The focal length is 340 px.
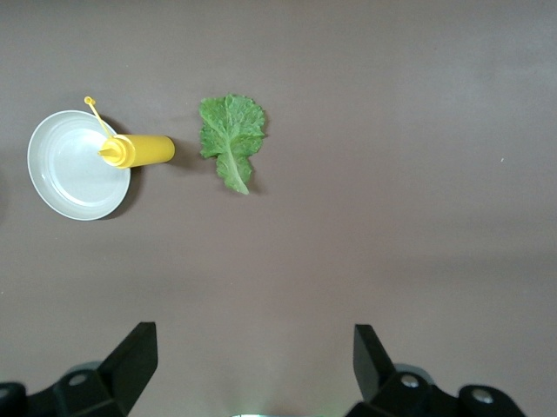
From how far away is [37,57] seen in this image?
59.8 cm

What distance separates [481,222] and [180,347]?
0.61 m

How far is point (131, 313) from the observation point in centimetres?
67.6

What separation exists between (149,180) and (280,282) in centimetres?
30.7

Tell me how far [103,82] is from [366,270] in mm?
576

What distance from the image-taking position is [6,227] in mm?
673

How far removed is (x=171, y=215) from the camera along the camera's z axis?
626mm

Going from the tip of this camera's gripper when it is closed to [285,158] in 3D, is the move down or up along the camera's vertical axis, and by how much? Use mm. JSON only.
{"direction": "up", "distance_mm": 148}

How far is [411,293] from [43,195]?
2.296 feet

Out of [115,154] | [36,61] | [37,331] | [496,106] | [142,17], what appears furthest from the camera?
[37,331]

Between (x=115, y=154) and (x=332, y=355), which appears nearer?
(x=115, y=154)

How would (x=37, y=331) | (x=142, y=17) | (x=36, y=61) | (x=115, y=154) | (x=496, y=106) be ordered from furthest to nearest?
(x=37, y=331)
(x=36, y=61)
(x=142, y=17)
(x=496, y=106)
(x=115, y=154)

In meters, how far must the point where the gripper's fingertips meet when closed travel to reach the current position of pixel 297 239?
0.44

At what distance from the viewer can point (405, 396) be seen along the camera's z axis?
0.319ft

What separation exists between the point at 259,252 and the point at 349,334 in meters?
0.23

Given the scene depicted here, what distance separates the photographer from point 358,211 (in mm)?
583

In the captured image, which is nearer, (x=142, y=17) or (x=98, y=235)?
(x=142, y=17)

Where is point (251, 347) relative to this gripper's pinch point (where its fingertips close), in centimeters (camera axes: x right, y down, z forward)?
(-4.6, 21.1, 49.4)

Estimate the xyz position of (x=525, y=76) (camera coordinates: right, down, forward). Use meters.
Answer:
(0.376, -0.205, 0.514)

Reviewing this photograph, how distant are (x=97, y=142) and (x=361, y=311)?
0.57 m

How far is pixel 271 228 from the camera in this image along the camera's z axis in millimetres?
607

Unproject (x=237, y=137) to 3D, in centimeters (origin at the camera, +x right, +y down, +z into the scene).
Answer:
(-7.3, -12.1, 56.4)

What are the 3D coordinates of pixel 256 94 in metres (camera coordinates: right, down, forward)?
(-0.041, -0.195, 0.567)

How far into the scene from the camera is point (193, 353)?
26.62 inches

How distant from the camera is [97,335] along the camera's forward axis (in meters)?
0.69

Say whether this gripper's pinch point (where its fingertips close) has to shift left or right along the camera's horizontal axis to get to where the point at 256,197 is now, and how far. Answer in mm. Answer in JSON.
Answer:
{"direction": "left", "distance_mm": 33}
